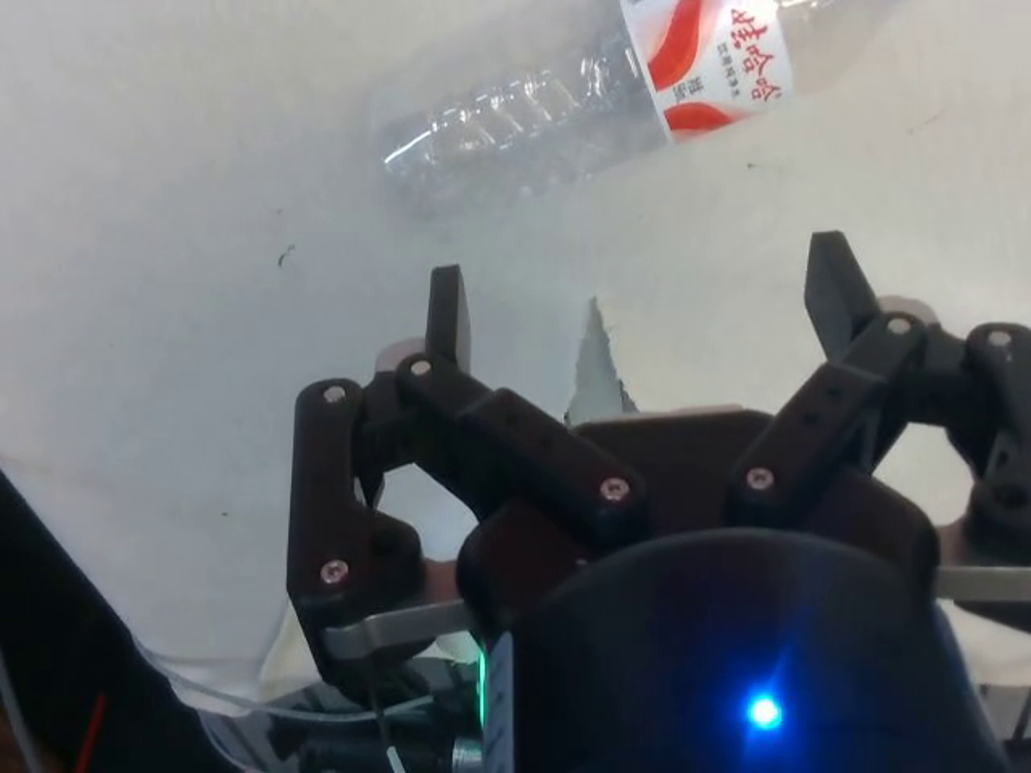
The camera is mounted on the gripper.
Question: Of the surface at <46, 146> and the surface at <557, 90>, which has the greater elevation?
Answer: The surface at <557, 90>

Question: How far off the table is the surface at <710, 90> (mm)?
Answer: Roughly 64 millimeters

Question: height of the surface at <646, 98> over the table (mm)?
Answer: Roughly 60 millimeters

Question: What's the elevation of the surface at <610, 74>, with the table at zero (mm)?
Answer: Roughly 59 millimeters

